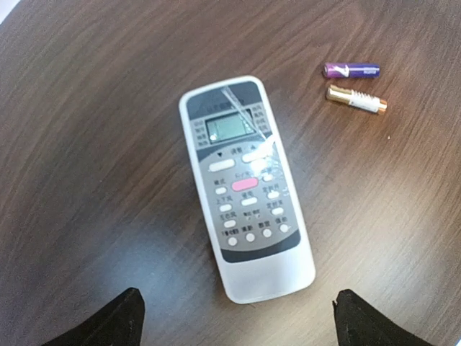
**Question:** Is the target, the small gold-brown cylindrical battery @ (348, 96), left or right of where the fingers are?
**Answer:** Right.

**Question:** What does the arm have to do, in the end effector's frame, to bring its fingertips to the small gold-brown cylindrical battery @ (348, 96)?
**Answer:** Right by 0.072 m; up by 0.078 m; forward by 0.090 m.

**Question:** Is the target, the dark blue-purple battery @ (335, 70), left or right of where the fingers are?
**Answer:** Right.

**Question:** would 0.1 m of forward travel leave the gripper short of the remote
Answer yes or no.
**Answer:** No.

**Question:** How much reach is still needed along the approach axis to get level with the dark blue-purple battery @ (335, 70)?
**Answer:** 0.100 m.

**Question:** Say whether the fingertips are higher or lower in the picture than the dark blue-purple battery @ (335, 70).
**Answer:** Lower.

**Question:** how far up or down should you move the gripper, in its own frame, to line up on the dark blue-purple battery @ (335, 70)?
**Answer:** Up by 0.095 m.

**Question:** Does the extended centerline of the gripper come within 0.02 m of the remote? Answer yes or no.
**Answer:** No.

